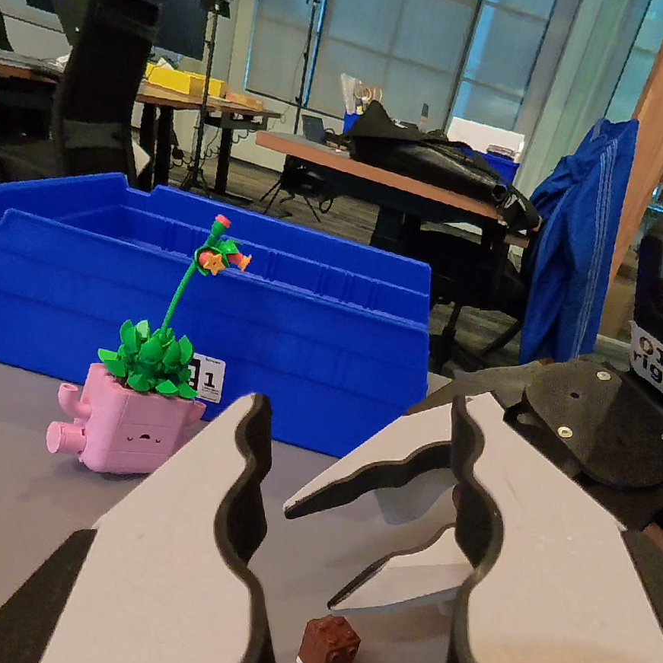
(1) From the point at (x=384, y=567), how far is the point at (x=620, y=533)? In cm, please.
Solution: 12.7
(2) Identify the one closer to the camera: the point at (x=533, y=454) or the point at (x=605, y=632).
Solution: point at (x=605, y=632)
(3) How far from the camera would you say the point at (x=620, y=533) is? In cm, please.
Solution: 8.5
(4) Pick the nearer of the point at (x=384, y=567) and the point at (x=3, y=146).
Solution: point at (x=384, y=567)
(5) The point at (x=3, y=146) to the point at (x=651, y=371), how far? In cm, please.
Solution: 236.0
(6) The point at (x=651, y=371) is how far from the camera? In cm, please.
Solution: 24.8
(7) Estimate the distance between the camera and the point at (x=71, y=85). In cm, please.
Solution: 205.0
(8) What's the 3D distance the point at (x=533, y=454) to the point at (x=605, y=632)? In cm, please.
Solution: 4.1
